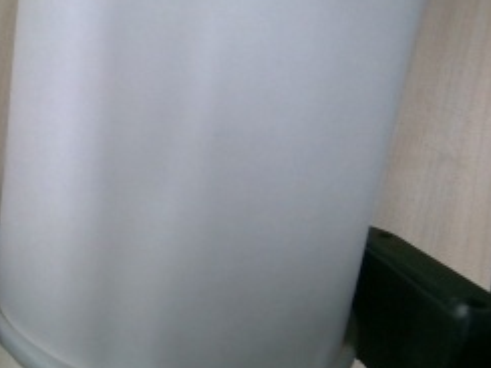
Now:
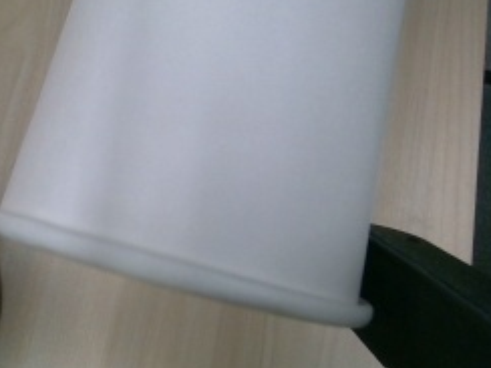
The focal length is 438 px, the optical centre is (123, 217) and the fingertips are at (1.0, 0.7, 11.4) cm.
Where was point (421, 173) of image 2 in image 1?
[460, 104]
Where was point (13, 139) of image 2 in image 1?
out of view
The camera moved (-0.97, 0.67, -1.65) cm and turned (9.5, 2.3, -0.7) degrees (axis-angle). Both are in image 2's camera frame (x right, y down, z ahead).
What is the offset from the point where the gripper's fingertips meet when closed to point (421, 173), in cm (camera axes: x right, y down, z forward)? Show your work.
Match in image 1: (460, 104)
Lens distortion: small
Corrected for the turn = (460, 104) rotated by (-9.5, -2.3, 0.7) degrees = (425, 185)
Disparity in y = 185 - 173 = 12 px
Pixels from centre = 185 - 217 = -32 px
Depth = (focal length * move down - pixels from centre * move ahead) / disparity = (438 * 0.67 - (-32) * (-1.65)) / 12 = (293.46 - 52.8) / 12 = 240.66 / 12 = 20.1 cm
Right of the camera ≈ 13.9 cm
Down from the camera ≈ -2.0 cm
From the fingertips = (right, down, depth) - fingertips = (13.9, -2.0, 20.1) - (1.0, 0.7, 11.4) = (12.9, -2.7, 8.7) cm
Would the fingertips close on that exact spot? no
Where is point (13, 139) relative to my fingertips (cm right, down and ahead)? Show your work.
Match in image 1: out of view, so can't triangulate
Estimated depth ≈ 22.2 cm
Right of the camera = (x - centre x) * depth / focal length = (13 - 123) * 22.2 / 438 = -5.6 cm
Down from the camera = (y - centre y) * depth / focal length = (139 - 217) * 22.2 / 438 = -4.0 cm
From the fingertips = (right, down, depth) - fingertips = (-5.6, -4.0, 22.2) - (1.0, 0.7, 11.4) = (-6.6, -4.7, 10.8) cm
Would the fingertips close on that exact spot? no
